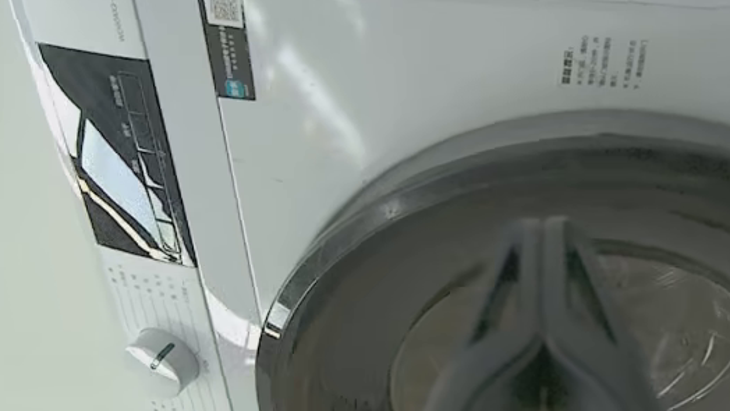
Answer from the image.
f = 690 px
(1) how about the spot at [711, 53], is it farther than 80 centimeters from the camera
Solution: no
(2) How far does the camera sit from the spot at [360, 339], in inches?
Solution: Estimated at 19 inches.
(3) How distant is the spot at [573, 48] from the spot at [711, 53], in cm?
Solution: ~8 centimeters
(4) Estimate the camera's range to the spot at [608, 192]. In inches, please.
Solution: 14 inches.
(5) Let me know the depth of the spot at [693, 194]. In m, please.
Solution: 0.35 meters.
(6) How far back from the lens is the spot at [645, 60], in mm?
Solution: Maybe 358 millimeters.
